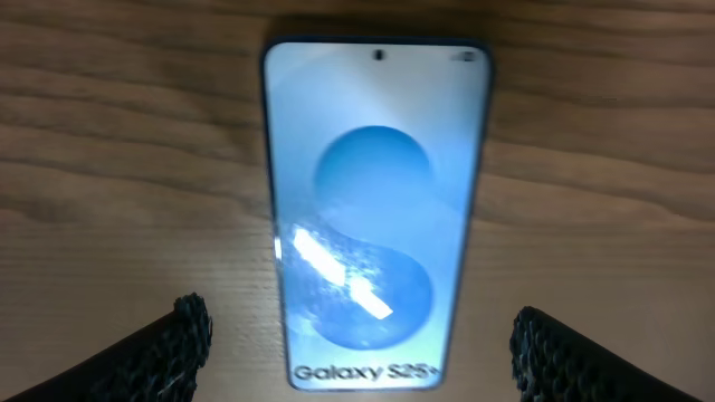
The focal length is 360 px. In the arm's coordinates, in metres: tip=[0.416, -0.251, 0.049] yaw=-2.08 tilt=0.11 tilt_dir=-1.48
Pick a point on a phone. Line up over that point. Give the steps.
Phone: pixel (374, 212)
Going straight down, the gripper lands at: (346, 239)
Offset right in the image ≈ 0.011 m
Offset up in the image ≈ 0.012 m
Image right, in the arm's axes = (cos(yaw), sin(yaw)) = (cos(-2.08), sin(-2.08)) = (-0.487, -0.873)
Image up, in the arm's axes = (-sin(yaw), cos(yaw)) = (0.873, -0.487)
Move = offset right × image right + offset up × image up = 0.011 × (-0.487, -0.873) + 0.012 × (0.873, -0.487) = (0.005, -0.015) m
Goal = tip + move = (0.416, -0.251) + (0.005, -0.015) = (0.421, -0.266) m
Length of the move = √(0.005² + (-0.015)²) = 0.016 m
Lined up before the move (within 0.02 m)? 0.016 < 0.02, so yes
